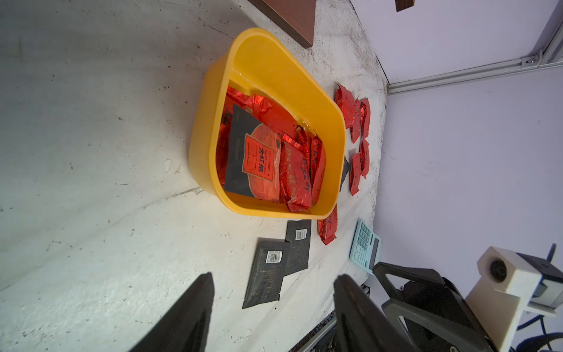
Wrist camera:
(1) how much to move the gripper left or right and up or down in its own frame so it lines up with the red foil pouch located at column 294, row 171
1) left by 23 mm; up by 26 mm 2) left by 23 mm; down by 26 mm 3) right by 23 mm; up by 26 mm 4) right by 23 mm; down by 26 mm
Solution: 4) right by 23 mm; down by 26 mm
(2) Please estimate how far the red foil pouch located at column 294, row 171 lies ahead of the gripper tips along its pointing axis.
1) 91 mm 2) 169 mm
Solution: 2) 169 mm
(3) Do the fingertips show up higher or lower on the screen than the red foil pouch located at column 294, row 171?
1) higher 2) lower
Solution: 2) lower
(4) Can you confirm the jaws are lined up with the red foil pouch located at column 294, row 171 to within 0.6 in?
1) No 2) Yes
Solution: 1) No
